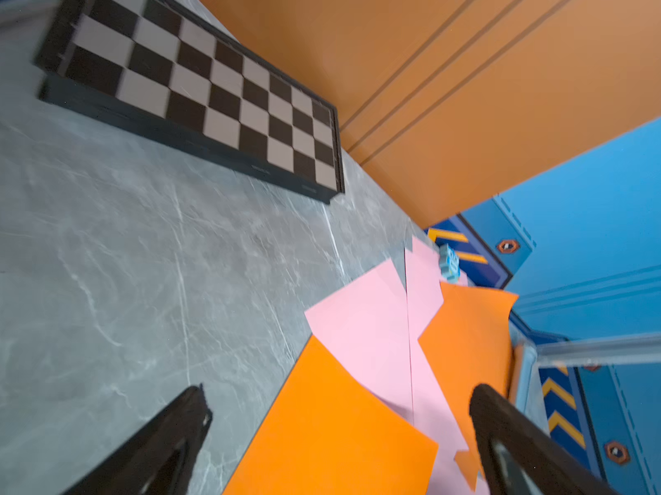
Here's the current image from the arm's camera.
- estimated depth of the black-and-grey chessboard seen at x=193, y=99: 29.0 centimetres
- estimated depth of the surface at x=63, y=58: 22.6 centimetres
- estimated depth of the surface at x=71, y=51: 23.2 centimetres
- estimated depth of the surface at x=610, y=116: 36.3 centimetres
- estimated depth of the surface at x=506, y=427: 8.1 centimetres
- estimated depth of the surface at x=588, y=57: 32.7 centimetres
